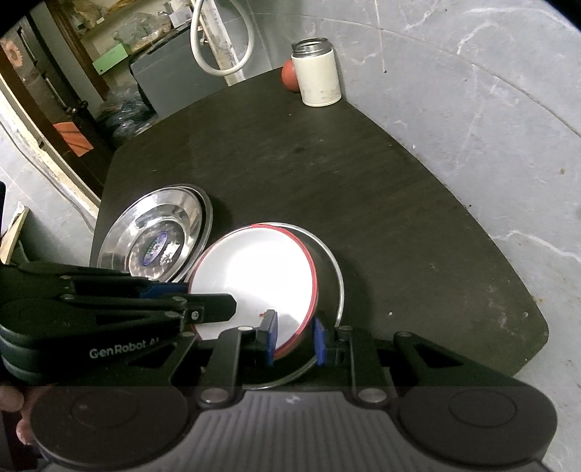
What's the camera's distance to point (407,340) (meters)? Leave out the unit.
0.083

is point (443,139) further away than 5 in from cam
Yes

